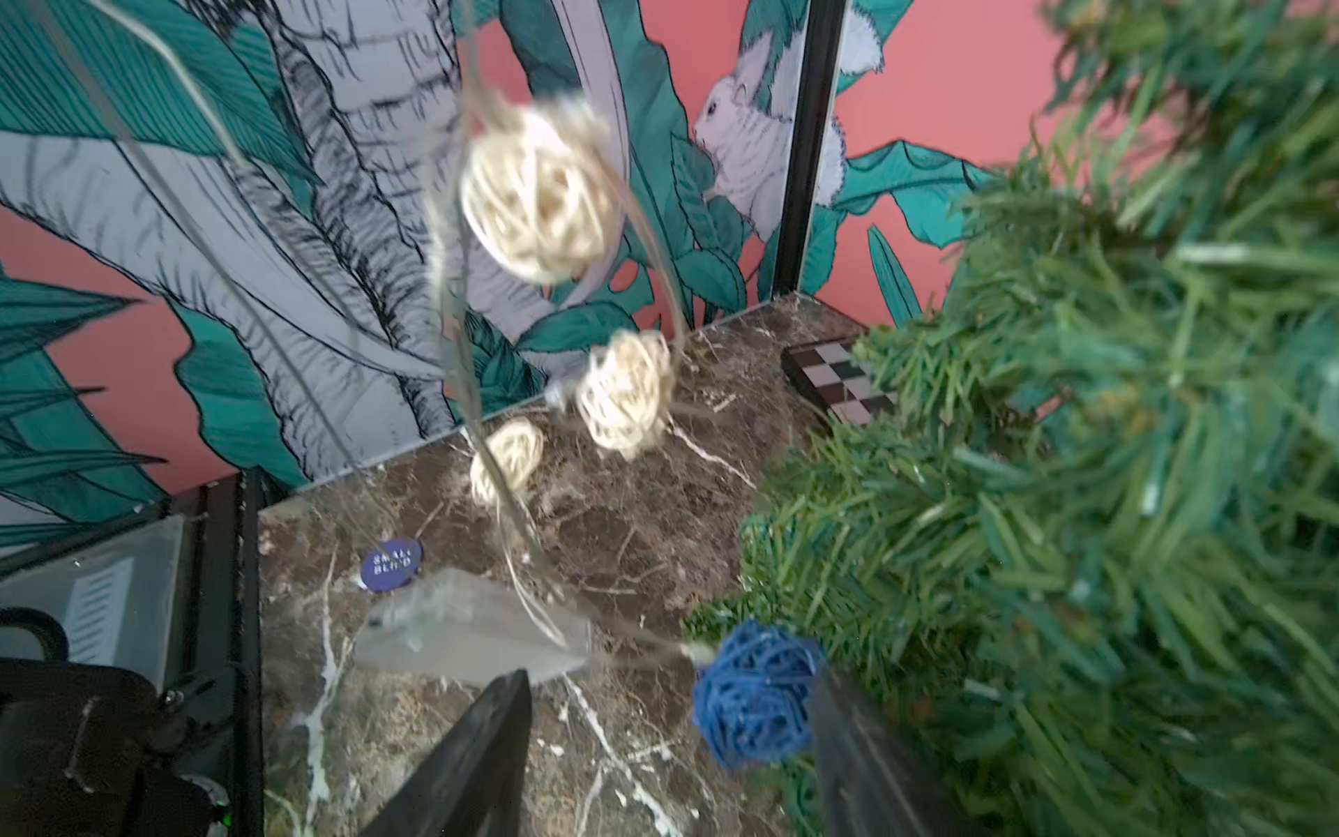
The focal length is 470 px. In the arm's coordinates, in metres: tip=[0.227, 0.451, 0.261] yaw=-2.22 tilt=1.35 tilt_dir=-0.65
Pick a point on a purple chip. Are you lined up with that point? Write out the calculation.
Purple chip: at (392, 562)
Going straight down, the gripper lands: below the image
Error right in the image ≈ -0.231 m
Error up in the image ≈ 0.198 m
Image right, in the arm's axes = (cos(yaw), sin(yaw)) = (cos(-2.22), sin(-2.22)) = (-0.605, -0.797)
Image up, in the arm's axes = (-sin(yaw), cos(yaw)) = (0.797, -0.605)
Move = error right × image right + error up × image up = -0.231 × (-0.605, -0.797) + 0.198 × (0.797, -0.605) = (0.298, 0.064) m
New position = tip + move = (0.227, 0.451) + (0.298, 0.064) = (0.525, 0.515) m
Length of the move = √(0.298² + 0.064²) = 0.305 m
Lined up (within 0.02 m)? 0.305 ≥ 0.02, so no
